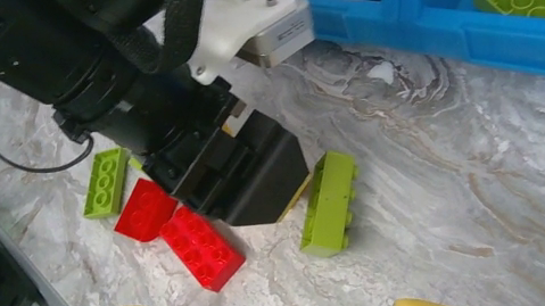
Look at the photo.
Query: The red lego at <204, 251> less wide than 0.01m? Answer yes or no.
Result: No
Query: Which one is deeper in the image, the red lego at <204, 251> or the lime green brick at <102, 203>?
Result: lime green brick
